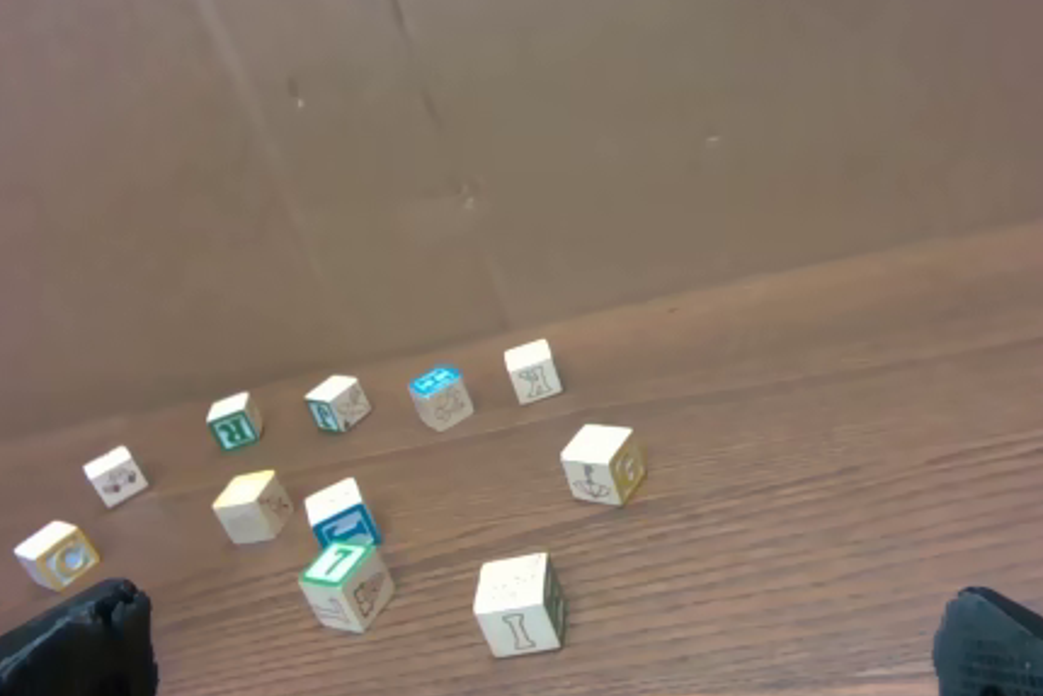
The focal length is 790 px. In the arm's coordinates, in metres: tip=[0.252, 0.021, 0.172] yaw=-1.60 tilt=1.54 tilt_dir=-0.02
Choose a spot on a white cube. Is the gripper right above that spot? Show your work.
White cube: pixel (517, 602)
Going straight down, the gripper lands: below the image
Offset right in the image ≈ -0.065 m
Offset up in the image ≈ 0.173 m
Image right, in the arm's axes = (cos(yaw), sin(yaw)) = (cos(-1.60), sin(-1.60)) = (-0.029, -1.000)
Image up, in the arm's axes = (-sin(yaw), cos(yaw)) = (1.000, -0.029)
Move = offset right × image right + offset up × image up = -0.065 × (-0.029, -1.000) + 0.173 × (1.000, -0.029) = (0.175, 0.060) m
New position = tip + move = (0.252, 0.021) + (0.175, 0.060) = (0.427, 0.081) m
Distance to move = √(0.175² + 0.060²) = 0.185 m
Lined up (within 0.02 m)? 0.185 ≥ 0.02, so no
